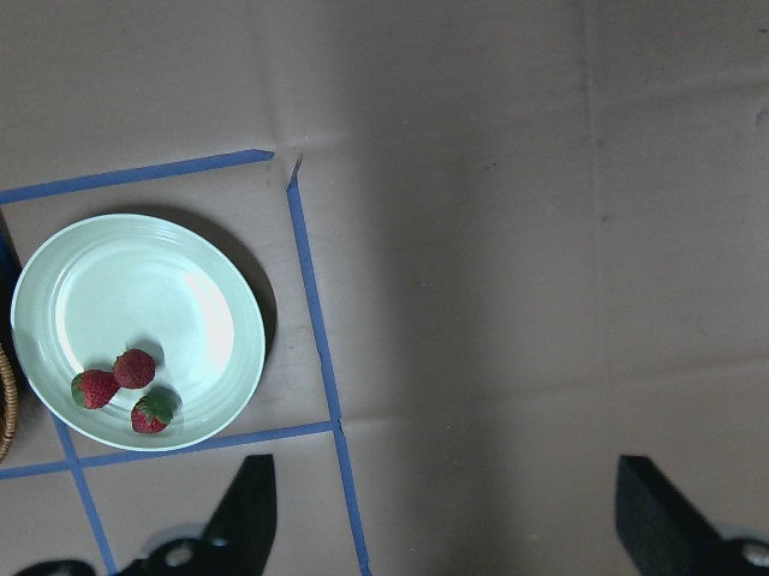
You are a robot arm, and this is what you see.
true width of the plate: 20 cm
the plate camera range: 45 cm
